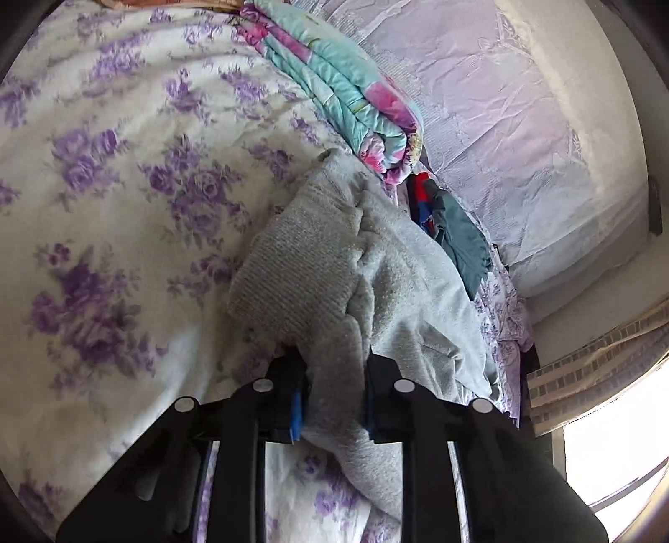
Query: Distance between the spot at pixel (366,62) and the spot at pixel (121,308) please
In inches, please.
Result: 21.8
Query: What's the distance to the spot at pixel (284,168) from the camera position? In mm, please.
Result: 211
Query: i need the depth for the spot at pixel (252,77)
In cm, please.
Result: 22.7
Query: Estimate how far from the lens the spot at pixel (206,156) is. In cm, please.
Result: 14.5
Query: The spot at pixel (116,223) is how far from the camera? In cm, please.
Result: 8.3
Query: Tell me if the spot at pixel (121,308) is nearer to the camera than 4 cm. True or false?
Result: False.
